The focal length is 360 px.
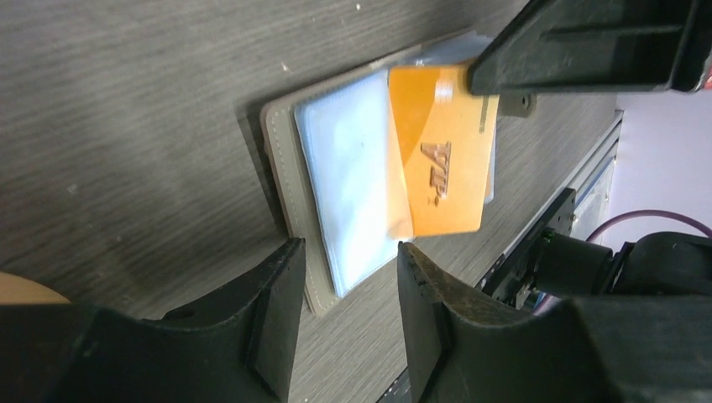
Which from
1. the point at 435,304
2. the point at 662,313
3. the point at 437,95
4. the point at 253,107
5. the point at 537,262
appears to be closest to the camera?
the point at 662,313

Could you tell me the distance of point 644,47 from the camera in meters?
0.150

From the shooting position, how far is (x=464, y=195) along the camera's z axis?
0.609 feet

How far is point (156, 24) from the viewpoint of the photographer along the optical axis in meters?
0.102

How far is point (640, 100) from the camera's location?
1.663 feet

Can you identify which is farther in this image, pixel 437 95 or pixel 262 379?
pixel 437 95

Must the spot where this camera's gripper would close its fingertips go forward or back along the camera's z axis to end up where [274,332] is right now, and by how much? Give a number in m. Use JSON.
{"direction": "back", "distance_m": 0.057}

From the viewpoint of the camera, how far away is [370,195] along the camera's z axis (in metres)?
0.167

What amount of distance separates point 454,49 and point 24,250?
192 millimetres

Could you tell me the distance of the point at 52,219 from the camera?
0.096 metres

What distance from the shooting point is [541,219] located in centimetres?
37.8

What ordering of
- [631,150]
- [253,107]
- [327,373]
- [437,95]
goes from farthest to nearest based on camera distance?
[631,150] → [327,373] → [437,95] → [253,107]

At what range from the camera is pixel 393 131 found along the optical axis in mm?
166

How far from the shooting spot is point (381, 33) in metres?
0.163

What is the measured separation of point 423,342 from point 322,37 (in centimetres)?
11.7

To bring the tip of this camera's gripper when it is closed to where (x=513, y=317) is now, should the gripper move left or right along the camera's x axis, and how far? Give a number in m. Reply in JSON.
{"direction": "right", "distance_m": 0.034}

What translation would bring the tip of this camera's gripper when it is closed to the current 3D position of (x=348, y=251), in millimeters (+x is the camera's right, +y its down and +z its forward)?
(-1, 4, 19)

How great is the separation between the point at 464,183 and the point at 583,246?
234 mm

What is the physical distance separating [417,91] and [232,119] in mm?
82

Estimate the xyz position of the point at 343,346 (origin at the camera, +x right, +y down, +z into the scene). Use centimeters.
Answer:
(-0.7, 7.9, 20.0)

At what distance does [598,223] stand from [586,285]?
0.326 m

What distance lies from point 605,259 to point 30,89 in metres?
0.398

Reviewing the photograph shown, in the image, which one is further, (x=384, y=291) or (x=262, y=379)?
(x=384, y=291)

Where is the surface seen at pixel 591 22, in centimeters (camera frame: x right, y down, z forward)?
(9.8, -7.5, 14.9)

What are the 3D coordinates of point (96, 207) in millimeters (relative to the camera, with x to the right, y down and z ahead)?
(-74, 1, 103)

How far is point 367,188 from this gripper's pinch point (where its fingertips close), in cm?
3.0

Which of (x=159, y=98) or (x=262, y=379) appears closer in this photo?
(x=262, y=379)
